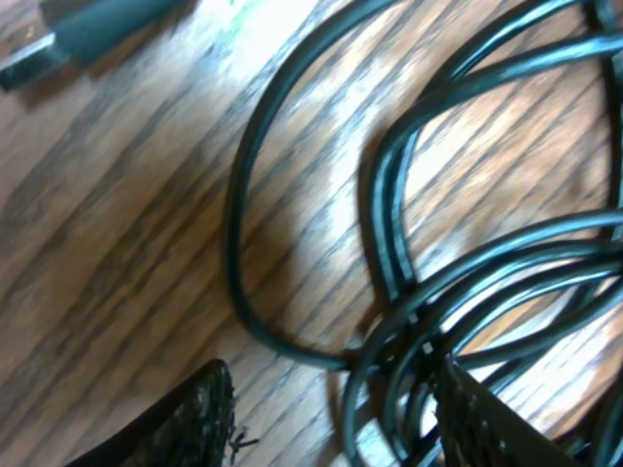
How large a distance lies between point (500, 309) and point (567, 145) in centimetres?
4.8

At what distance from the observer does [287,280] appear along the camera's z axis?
0.102 metres

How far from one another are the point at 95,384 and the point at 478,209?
102mm

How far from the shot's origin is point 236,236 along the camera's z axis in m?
0.097

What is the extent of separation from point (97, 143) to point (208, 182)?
23 millimetres

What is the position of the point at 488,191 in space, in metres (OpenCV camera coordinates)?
(0.046, -0.011, 0.107)

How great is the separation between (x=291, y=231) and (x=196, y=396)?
41 mm

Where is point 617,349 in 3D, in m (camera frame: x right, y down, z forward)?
(0.097, 0.037, 0.126)

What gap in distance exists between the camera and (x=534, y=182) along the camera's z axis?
0.109 meters

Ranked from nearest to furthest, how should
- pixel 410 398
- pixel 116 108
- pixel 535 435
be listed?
pixel 535 435
pixel 116 108
pixel 410 398

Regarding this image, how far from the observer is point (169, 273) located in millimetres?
97

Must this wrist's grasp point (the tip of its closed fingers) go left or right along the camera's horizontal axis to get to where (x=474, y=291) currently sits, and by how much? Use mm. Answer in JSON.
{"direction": "right", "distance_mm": 35}

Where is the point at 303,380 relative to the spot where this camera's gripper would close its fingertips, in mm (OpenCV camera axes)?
(-8, 4, 14)

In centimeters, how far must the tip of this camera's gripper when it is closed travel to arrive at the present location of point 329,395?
1.8

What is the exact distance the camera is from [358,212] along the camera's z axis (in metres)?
0.102

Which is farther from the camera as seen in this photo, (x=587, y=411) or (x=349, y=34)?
(x=587, y=411)

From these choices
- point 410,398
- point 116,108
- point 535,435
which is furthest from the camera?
point 410,398

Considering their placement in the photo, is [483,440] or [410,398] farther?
[410,398]

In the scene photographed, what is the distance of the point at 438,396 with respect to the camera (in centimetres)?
9.3

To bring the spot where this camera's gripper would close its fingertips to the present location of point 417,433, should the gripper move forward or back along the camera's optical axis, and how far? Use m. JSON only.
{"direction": "forward", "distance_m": 0.018}

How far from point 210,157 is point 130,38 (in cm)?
2.8

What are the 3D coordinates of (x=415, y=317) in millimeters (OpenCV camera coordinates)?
(27, 21, 106)

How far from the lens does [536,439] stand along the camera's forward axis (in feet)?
0.194

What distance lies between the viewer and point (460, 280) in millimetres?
105

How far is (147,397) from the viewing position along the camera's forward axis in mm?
103

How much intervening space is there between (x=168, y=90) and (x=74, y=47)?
0.057ft
